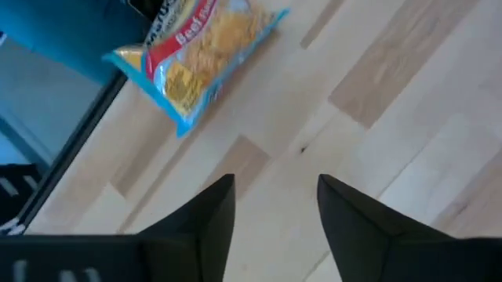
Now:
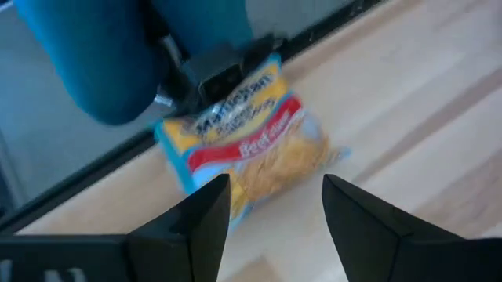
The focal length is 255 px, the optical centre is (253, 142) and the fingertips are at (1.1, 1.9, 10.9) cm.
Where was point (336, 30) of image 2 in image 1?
out of view
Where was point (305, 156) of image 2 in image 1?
[239, 27]
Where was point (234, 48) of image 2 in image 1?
out of view
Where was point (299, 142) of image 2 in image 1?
[229, 14]
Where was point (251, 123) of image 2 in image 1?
[182, 15]
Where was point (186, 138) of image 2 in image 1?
[137, 52]
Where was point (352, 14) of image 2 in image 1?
out of view
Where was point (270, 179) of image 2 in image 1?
[212, 56]
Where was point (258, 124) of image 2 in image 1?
[187, 12]
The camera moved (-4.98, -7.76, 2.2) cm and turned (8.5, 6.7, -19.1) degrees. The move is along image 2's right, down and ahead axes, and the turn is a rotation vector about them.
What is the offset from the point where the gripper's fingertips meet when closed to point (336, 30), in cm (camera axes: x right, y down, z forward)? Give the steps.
Match in image 1: out of view, so can't triangulate
Estimated depth ≈ 26.4 cm
Right of the camera ≈ 8.7 cm
Down from the camera ≈ -11.8 cm
From the fingertips = (right, down, depth) − fingertips = (8.7, -11.8, 26.4) − (1.1, 1.9, 10.9) = (7.6, -13.7, 15.5) cm
If I closed now, would that point be between the fingertips? no
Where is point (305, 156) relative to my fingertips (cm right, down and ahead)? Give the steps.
Match in image 1: (239, 27)
Lens distortion: small
With the camera's turn undone = (239, 27) rotated by (-8.5, -6.7, 19.1) degrees = (242, 66)
Disparity in y = 66 − 156 = -90 px
Pixels from centre = 66 − 142 = -76 px
Depth = (focal length × move down − pixels from centre × move ahead) ÷ disparity = (255 × (-7.76) − (-76) × 2.2) ÷ (-90) = (-1978.8 − (-167.2)) ÷ (-90) = -1811.6 ÷ (-90) = 20.1 cm
Right of the camera = (x − centre x) × depth ÷ focal length = (305 − 253) × 20.1 ÷ 255 = 4.1 cm
Down from the camera = (y − centre y) × depth ÷ focal length = (156 − 142) × 20.1 ÷ 255 = 1.1 cm
From the fingertips = (right, down, depth) − fingertips = (4.1, 1.1, 20.1) − (1.1, 1.9, 10.9) = (3.0, -0.8, 9.2) cm
If I closed now, would that point be between the fingertips? no
